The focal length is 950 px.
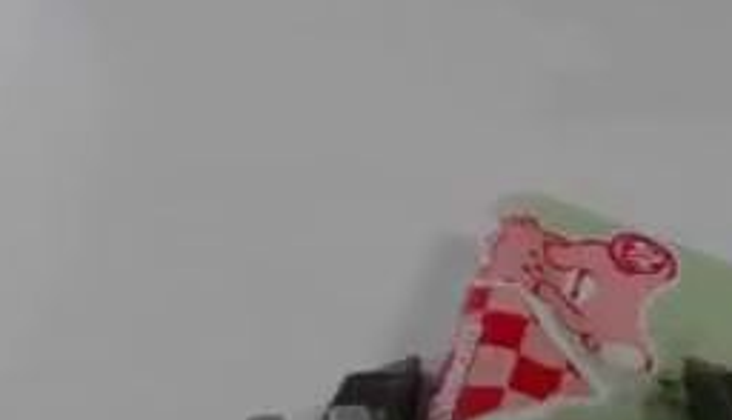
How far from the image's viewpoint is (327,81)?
353mm

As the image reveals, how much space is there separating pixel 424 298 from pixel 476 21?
0.172 metres

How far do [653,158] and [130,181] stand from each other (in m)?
0.178

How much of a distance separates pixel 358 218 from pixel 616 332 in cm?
8.7

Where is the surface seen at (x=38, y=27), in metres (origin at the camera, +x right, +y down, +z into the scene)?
(-0.119, -0.068, 0.365)

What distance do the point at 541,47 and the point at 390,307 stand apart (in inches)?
6.71

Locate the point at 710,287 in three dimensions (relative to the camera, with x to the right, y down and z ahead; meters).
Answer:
(0.103, 0.023, 0.272)

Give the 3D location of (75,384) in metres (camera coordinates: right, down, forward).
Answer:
(-0.068, 0.041, 0.237)

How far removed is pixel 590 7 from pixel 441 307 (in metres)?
0.213

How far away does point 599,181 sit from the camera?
31.8cm

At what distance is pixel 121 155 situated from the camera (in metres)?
0.309

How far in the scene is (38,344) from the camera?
24.6cm

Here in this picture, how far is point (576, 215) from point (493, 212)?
27 millimetres

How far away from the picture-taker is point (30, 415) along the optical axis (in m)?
0.229

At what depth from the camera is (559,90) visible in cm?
36.4

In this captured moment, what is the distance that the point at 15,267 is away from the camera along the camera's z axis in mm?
267

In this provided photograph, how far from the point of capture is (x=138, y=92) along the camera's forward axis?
33.7 centimetres

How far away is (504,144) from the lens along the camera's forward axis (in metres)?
0.331
